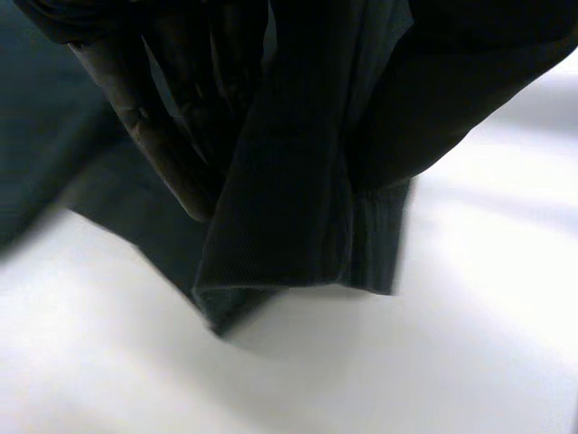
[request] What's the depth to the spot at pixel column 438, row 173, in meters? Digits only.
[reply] 0.306
